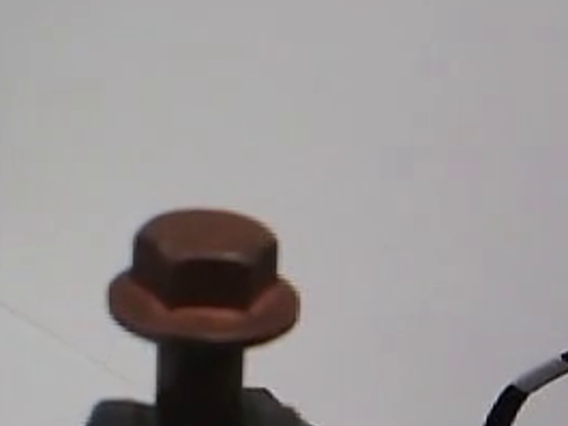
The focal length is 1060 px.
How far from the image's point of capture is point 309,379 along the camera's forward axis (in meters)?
0.716

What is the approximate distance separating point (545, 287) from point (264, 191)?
0.616ft

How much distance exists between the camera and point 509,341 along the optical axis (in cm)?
67.3

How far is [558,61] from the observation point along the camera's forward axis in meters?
0.634

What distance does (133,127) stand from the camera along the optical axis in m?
0.743

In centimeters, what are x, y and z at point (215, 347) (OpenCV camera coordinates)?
(-0.7, 1.3, 10.0)

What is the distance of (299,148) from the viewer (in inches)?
27.60

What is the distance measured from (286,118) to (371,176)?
0.225 feet

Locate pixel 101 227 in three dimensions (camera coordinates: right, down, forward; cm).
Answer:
(-13.3, 1.1, 76.4)

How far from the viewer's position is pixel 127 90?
740mm

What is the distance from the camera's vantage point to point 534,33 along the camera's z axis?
63.5 centimetres

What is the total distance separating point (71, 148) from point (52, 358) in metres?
0.154

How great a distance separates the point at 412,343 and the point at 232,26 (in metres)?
0.239

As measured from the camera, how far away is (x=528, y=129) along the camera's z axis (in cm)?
64.7

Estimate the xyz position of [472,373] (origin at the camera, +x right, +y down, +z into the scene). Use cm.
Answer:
(11.7, 10.1, 68.4)

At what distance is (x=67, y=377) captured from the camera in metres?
0.738

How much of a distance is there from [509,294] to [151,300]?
1.919 feet
